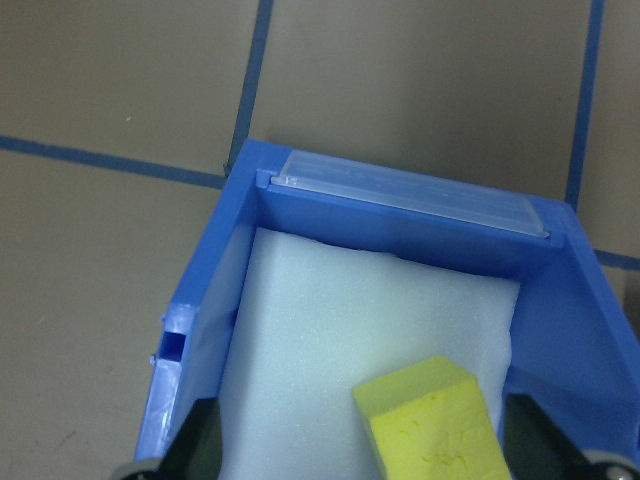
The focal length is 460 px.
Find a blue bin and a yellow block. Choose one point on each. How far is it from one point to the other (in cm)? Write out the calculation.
Blue bin: pixel (576, 350), depth ≈ 23.0 cm
Yellow block: pixel (430, 430), depth ≈ 22.3 cm
Offset across the image ≈ 8.3 cm
Depth offset = 23.0 − 22.3 = 0.7 cm
Distance = √(offset across the image² + depth offset²) = √(8.3² + 0.7²) = 8.3 cm
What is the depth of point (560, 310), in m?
0.25
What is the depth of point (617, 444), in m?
0.19
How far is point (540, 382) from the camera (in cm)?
25.2
